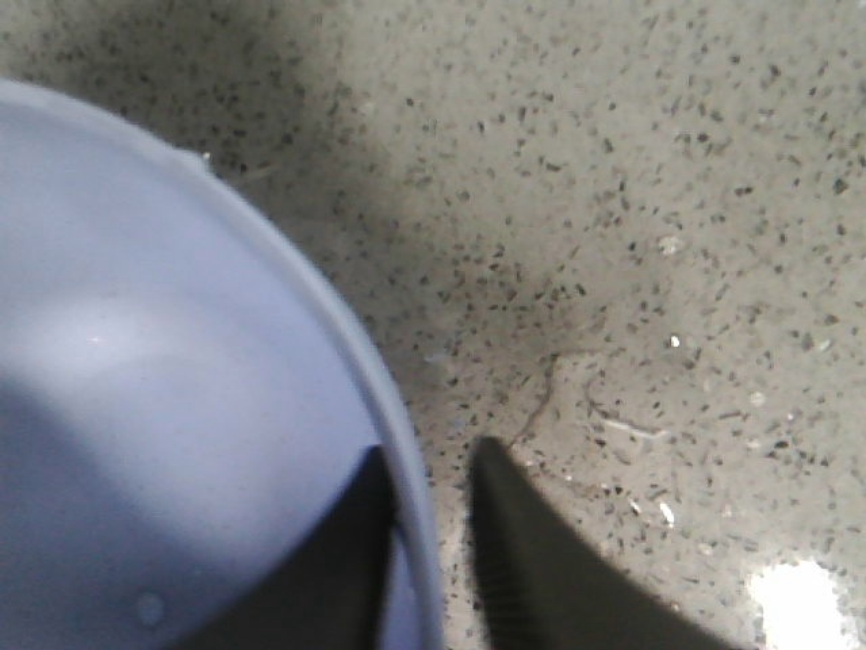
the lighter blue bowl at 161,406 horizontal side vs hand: left
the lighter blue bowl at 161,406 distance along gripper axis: 4.3 cm
